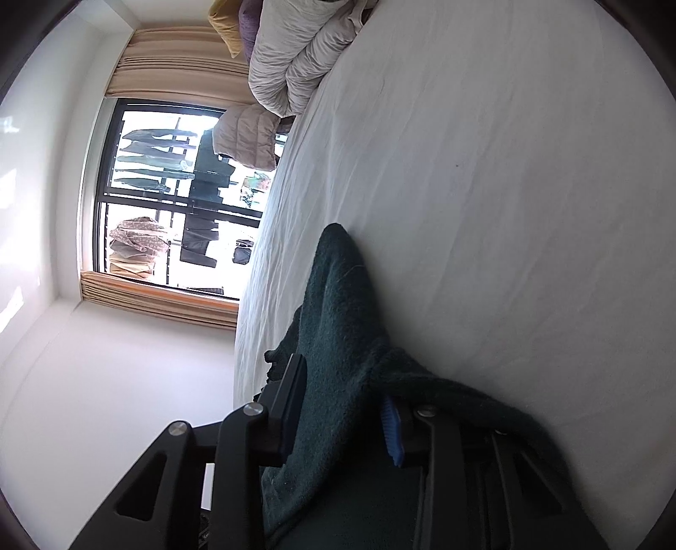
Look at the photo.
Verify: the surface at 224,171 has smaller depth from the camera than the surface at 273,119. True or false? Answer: False
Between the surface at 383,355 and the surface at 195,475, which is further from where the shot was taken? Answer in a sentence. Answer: Of the surface at 195,475 and the surface at 383,355, the camera is farther from the surface at 383,355.
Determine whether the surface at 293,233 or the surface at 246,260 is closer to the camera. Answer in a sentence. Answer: Between the surface at 246,260 and the surface at 293,233, the nearer to the camera turns out to be the surface at 293,233.
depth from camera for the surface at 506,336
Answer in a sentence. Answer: In camera coordinates, the surface at 506,336 has a depth of 7.1 cm.
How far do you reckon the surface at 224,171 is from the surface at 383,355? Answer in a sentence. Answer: The real-world distance between the surface at 224,171 and the surface at 383,355 is approximately 346.3 cm.
